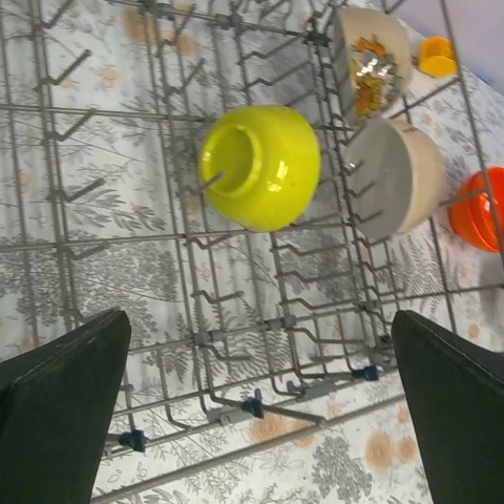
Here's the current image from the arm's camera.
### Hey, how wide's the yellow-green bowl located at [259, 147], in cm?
Somewhere near 9.9 cm.

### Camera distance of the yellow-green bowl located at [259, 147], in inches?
Close to 13.6 in.

